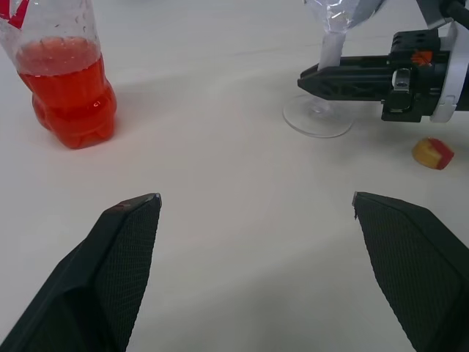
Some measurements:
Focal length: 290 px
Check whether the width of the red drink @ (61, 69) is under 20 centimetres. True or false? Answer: True.
